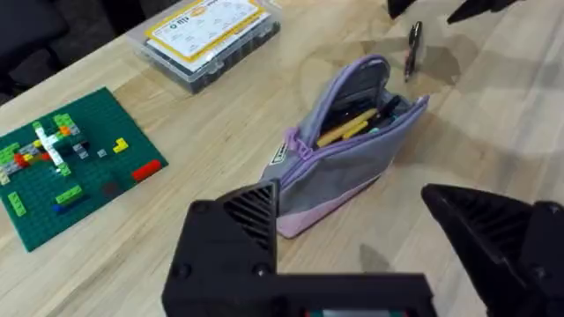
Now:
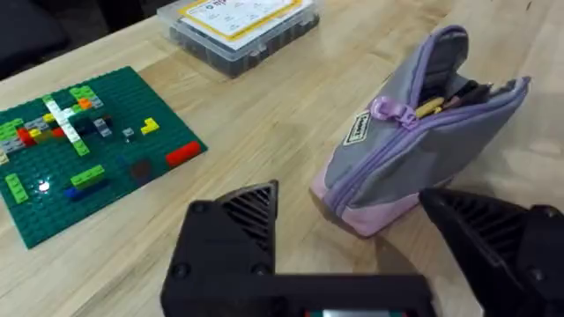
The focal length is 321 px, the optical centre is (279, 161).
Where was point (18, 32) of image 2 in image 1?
[20, 24]
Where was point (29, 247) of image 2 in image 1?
[28, 251]
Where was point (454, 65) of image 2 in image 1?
[380, 82]
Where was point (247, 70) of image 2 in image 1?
[208, 84]
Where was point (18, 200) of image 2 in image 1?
[19, 213]
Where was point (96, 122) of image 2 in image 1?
[75, 147]
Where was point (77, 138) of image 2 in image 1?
[60, 161]
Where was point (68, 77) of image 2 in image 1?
[55, 100]
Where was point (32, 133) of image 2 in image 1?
[25, 157]
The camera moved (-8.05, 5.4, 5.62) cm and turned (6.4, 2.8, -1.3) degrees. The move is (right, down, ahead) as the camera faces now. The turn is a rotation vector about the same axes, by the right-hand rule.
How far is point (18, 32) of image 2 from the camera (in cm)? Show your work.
In image 1: (20, 24)
Lens distortion: small
Without the rotation = (20, 24) rotated by (-6.4, -2.8, 1.3) degrees = (8, 54)
Disparity in y = 54 - 32 = 22 px
Pixels from centre = 54 - 161 = -107 px
Depth = (focal length * move down - pixels from centre * move ahead) / disparity = (321 * 5.4 - (-107) * 5.62) / 22 = (1733.4 - (-601.34)) / 22 = 2334.74 / 22 = 106.1 cm
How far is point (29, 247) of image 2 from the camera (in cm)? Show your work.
In image 1: (28, 251)
Lens distortion: small
Without the rotation = (28, 251) rotated by (-6.4, -2.8, 1.3) degrees = (-12, 289)
Disparity in y = 289 - 247 = 42 px
Pixels from centre = 289 - 161 = 128 px
Depth = (focal length * move down - pixels from centre * move ahead) / disparity = (321 * 5.4 - 128 * 5.62) / 42 = (1733.4 - 719.36) / 42 = 1014.04 / 42 = 24.1 cm
